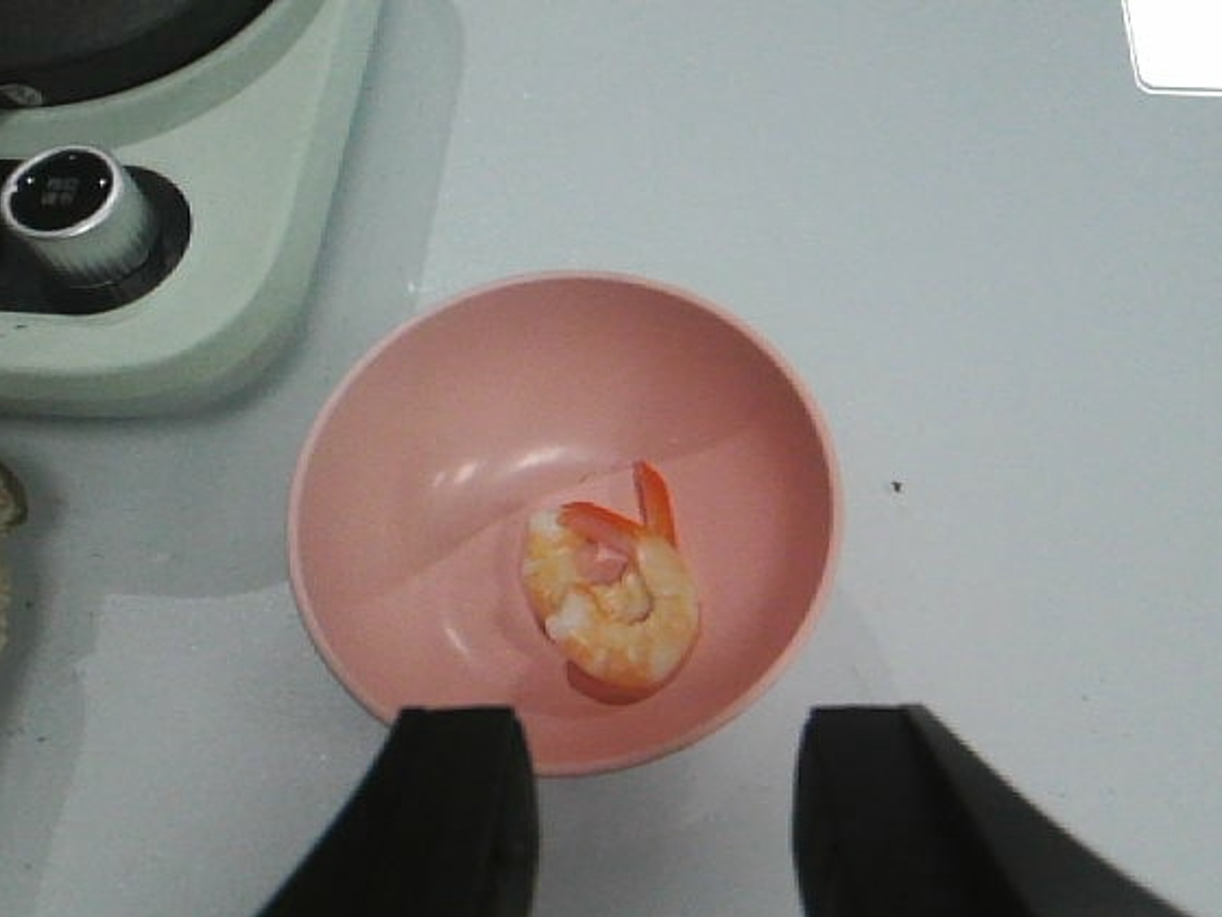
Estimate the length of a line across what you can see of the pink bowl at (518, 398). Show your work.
Actual size ≈ 13.3 cm
Edge pixels: (314, 431), (818, 602)
Apparent size = sqrt((818 - 314)^2 + (602 - 431)^2) = 532 px
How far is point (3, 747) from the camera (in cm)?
30.0
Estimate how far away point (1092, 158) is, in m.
0.383
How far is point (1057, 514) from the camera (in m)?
0.323
